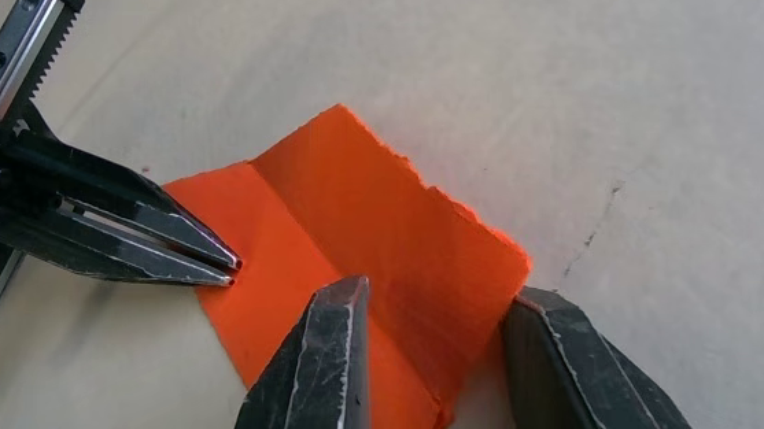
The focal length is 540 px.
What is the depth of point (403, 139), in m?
0.14
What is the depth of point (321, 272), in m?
0.14
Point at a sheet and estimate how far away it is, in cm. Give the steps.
Location: (355, 222)
Edges: (242, 377), (420, 179)
Size in pixels = √((420 - 242)² + (377 - 179)²) = 266 px
Physical size ≈ 6.8 cm
Depth = focal length · physical size / size in pixels = 540 · 6.8 / 266 = 13.8 cm
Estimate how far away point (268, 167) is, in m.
0.16
